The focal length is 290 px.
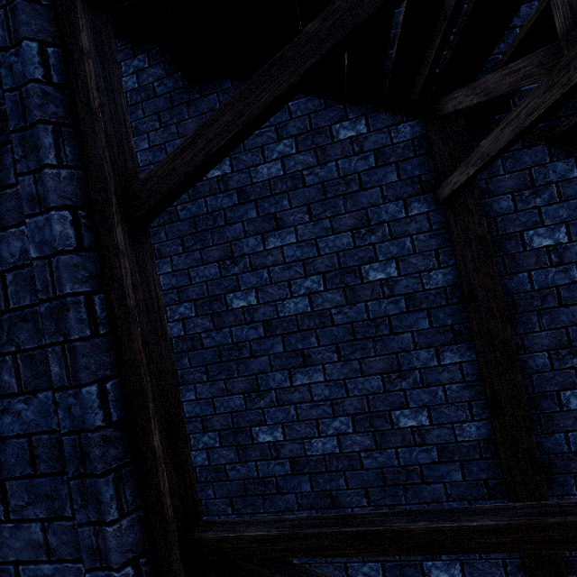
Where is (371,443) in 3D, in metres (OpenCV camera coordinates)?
(0.85, 1.58, 2.95)

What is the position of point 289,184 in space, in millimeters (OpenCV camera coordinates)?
(15, -1119, 3102)

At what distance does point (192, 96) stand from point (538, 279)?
407 centimetres

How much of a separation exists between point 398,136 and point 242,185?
168cm

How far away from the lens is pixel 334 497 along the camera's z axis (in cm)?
302

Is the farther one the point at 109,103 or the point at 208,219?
the point at 208,219

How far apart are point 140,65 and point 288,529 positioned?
464 cm

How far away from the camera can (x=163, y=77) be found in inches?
133

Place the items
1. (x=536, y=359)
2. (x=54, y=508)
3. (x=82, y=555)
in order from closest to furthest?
(x=82, y=555) → (x=54, y=508) → (x=536, y=359)

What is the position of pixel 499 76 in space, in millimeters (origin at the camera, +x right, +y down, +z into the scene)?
(1273, -1279, 1737)

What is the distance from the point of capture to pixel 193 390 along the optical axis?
332 centimetres

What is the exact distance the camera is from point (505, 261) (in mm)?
2719

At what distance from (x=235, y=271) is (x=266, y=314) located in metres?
0.59

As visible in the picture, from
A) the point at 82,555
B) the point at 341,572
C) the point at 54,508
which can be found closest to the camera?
the point at 82,555

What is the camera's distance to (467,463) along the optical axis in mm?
2785

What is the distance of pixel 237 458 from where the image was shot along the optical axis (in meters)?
3.22

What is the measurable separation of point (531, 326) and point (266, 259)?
104 inches

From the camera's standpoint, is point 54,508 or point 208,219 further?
point 208,219

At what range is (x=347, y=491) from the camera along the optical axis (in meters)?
3.00

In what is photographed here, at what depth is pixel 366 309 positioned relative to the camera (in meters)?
2.96

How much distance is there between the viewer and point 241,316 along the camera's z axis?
10.5 ft

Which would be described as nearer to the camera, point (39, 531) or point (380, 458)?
point (39, 531)

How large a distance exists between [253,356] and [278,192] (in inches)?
71.4
